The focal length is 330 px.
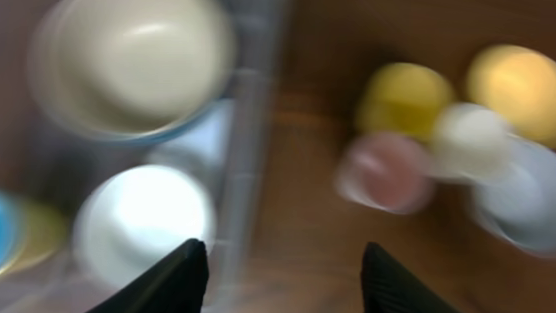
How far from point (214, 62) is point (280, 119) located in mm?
118

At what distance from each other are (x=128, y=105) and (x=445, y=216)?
0.392m

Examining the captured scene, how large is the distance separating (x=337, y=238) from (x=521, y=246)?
0.201 m

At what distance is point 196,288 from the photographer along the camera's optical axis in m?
0.098

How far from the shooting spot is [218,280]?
0.361 metres

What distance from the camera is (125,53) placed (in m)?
0.364

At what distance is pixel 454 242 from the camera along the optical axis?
15.25 inches

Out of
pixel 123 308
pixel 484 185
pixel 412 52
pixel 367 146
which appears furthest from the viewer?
pixel 412 52

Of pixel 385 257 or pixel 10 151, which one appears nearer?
pixel 385 257

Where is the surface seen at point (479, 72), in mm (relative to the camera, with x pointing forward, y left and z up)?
(433, -274, 114)

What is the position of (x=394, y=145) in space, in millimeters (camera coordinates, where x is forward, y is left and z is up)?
(320, -115, 11)

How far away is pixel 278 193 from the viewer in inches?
15.13

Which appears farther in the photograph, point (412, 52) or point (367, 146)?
point (412, 52)

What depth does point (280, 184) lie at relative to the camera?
0.387 m

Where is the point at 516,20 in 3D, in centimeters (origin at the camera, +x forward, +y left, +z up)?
(45.7, -34.5, 19.7)

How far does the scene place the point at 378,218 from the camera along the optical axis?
1.269 ft

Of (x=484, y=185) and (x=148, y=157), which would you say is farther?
(x=484, y=185)

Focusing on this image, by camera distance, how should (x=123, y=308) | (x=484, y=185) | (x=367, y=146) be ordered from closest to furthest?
(x=123, y=308)
(x=367, y=146)
(x=484, y=185)

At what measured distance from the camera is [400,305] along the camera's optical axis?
0.066m

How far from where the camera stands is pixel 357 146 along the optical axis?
322mm

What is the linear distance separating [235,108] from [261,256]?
0.581ft

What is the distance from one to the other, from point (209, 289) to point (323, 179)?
0.179 m

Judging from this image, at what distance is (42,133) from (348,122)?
36.4 cm
